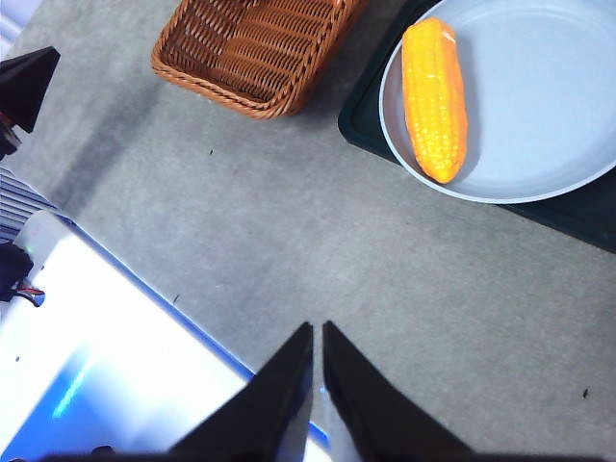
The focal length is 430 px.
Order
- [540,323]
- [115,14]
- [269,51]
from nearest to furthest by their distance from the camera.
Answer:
[540,323] < [269,51] < [115,14]

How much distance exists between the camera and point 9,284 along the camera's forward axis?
19.83 inches

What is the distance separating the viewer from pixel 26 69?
0.389 meters

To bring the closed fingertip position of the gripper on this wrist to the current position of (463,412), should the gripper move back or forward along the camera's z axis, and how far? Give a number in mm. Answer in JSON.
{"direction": "forward", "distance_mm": 177}

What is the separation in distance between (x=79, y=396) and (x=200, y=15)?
41.1 cm

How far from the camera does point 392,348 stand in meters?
0.330

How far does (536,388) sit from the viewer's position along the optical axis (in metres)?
0.288

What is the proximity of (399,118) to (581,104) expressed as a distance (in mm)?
134

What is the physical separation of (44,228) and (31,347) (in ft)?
0.464

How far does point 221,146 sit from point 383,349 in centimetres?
26.5

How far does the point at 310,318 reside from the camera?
363 mm

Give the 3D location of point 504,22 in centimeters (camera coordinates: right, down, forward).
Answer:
(15.8, -17.3, 36.5)

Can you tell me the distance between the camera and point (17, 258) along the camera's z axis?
0.511 metres

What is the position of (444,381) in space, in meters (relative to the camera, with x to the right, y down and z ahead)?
(0.091, 0.108, 0.310)

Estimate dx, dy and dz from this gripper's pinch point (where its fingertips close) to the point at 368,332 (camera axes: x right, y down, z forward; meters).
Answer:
(0.040, 0.051, 0.218)

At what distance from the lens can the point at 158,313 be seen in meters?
0.425

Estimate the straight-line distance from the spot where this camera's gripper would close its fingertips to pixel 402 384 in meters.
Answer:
0.223

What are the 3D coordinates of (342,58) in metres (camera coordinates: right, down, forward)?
(0.026, -0.170, 0.431)

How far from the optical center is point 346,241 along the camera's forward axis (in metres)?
0.370

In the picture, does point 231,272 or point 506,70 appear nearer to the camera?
point 506,70

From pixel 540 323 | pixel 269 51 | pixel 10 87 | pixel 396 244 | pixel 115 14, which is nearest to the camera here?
pixel 540 323

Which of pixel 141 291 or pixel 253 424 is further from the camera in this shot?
pixel 141 291

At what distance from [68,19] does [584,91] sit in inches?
27.10

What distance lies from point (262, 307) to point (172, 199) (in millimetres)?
165

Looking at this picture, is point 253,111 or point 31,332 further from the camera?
point 31,332

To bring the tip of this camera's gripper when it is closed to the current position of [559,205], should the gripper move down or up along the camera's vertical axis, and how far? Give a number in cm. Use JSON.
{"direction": "up", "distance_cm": 4.7}

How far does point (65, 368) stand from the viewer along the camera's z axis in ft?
1.480
